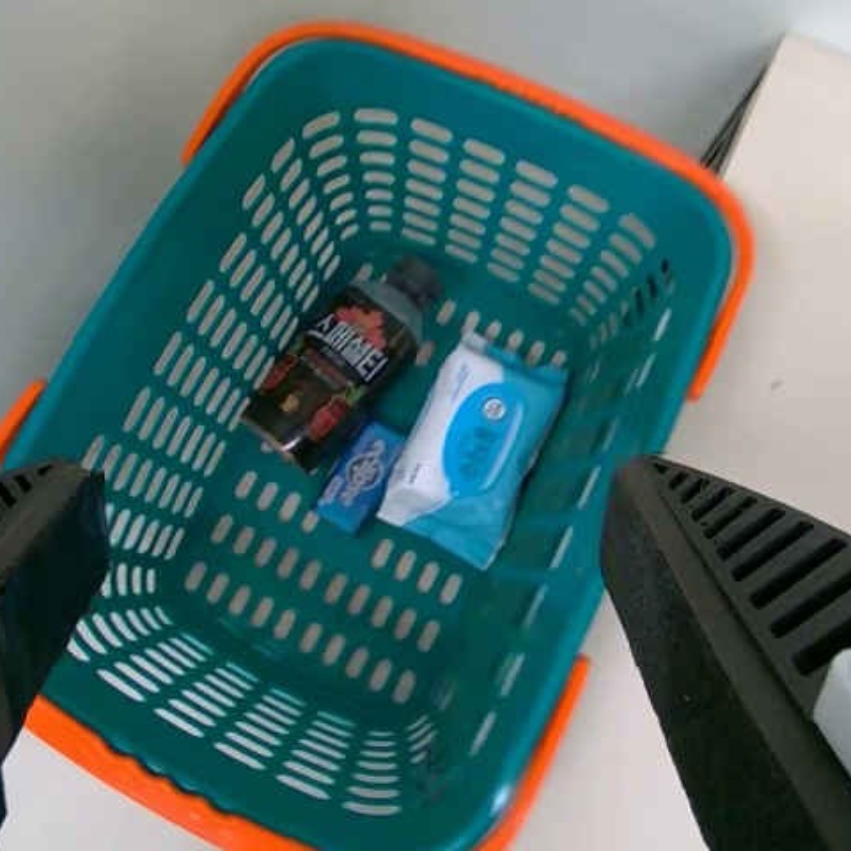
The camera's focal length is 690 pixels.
To push the small blue pack located at column 350, row 500 toward the white-and-blue pack located at column 491, row 406, should I put my hand on the left or right side of the small blue pack located at column 350, row 500, as seen from the camera? left
Suppose someone at the camera is told the white-and-blue pack located at column 491, row 406 is rightward of the small blue pack located at column 350, row 500. Were they told the truth? yes
